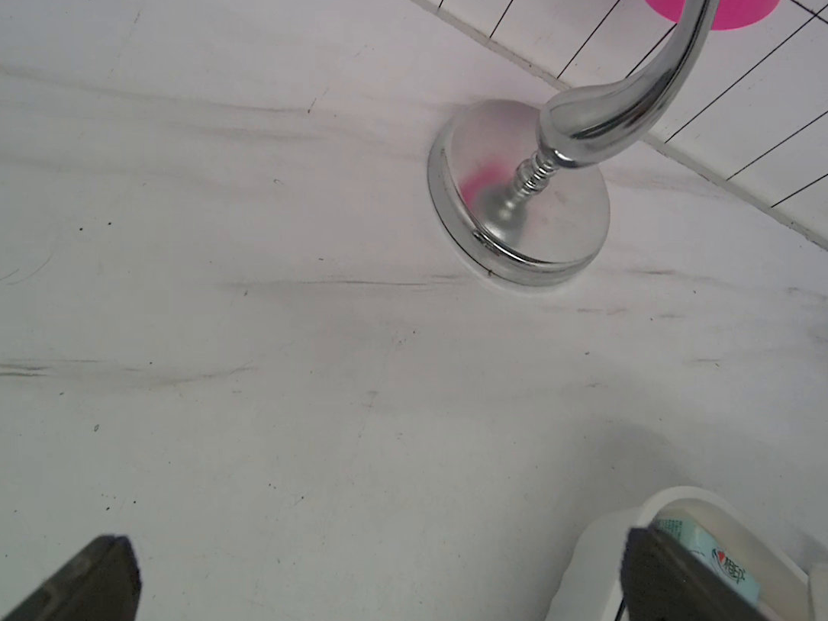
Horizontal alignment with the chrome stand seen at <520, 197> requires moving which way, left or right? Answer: right
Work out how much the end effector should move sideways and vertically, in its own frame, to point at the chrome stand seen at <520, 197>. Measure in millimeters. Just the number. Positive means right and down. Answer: 114, 40
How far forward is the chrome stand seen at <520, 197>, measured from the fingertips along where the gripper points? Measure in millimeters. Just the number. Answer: 289
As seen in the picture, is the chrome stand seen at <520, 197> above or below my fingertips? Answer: above
